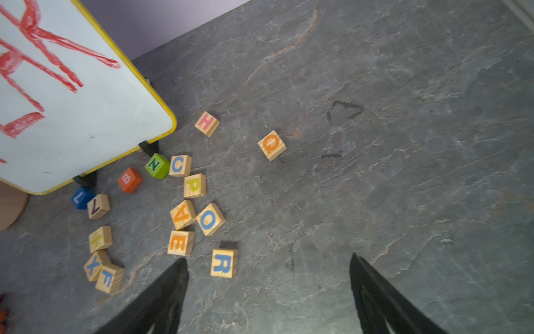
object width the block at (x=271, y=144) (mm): 30
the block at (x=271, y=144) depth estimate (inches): 11
